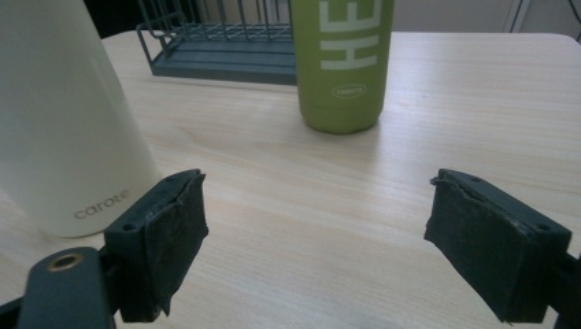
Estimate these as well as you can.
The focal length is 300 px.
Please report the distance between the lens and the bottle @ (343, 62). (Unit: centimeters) 20.2 centimeters
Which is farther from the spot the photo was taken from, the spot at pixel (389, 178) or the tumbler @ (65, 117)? The spot at pixel (389, 178)
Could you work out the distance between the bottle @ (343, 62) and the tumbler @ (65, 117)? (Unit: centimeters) 16.3 centimeters
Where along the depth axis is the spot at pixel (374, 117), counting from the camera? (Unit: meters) 0.237 meters
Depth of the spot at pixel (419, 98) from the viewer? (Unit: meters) 0.280 meters
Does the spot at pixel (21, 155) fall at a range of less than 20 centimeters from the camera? Yes
